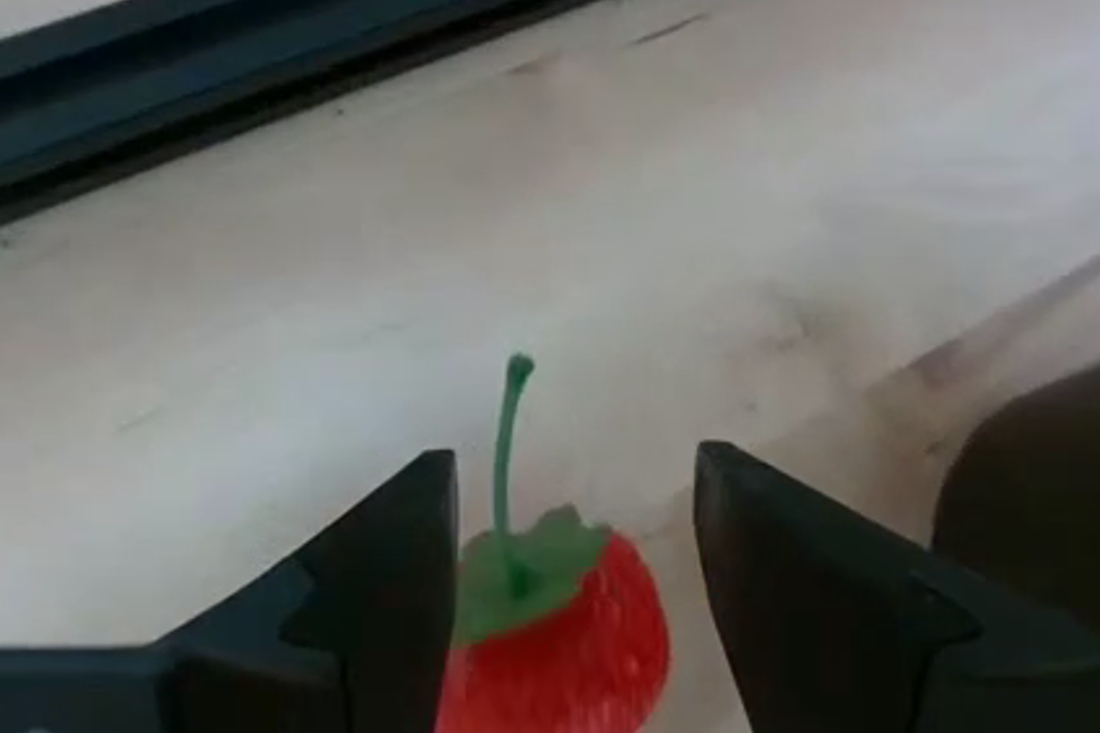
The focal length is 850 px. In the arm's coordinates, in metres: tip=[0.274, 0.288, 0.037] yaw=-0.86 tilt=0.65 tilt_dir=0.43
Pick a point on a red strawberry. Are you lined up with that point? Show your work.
Red strawberry: at (557, 664)
Going straight down, the gripper lands at: (503, 506)
Error right in the picture ≈ 0.004 m
Error up in the picture ≈ -0.025 m
Picture right, in the arm's axes = (cos(yaw), sin(yaw)) = (cos(-0.86), sin(-0.86)) = (0.652, -0.758)
Picture up, in the arm's axes = (-sin(yaw), cos(yaw)) = (0.758, 0.652)
Move = error right × picture right + error up × picture up = 0.004 × (0.652, -0.758) + (-0.025) × (0.758, 0.652) = (-0.016, -0.019) m
Goal = tip + move = (0.274, 0.288) + (-0.016, -0.019) = (0.258, 0.269) m
Distance to move = √((-0.016)² + (-0.019)²) = 0.025 m
Lined up (within 0.02 m)? 0.025 ≥ 0.02, so no
